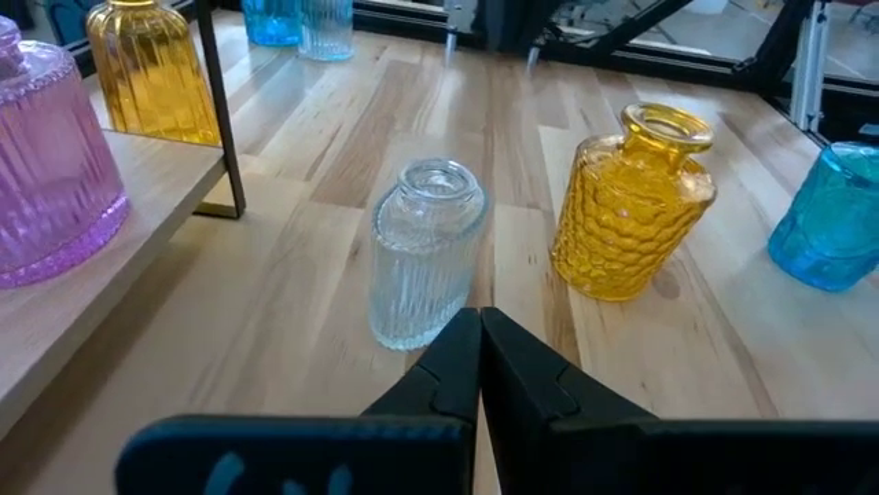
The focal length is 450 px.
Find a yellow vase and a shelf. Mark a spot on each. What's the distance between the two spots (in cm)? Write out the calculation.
Yellow vase: at (635, 204), depth ≈ 21.5 cm
Shelf: at (83, 268), depth ≈ 17.6 cm
Difference in the image plane ≈ 23.9 cm
Depth difference = 21.5 - 17.6 = 3.9 cm
Total distance = √(difference in the image plane² + depth difference²) = √(23.9² + 3.9²) = 24.2 cm
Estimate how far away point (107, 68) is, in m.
0.263
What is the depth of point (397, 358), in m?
0.216
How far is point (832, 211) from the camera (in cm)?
26.9
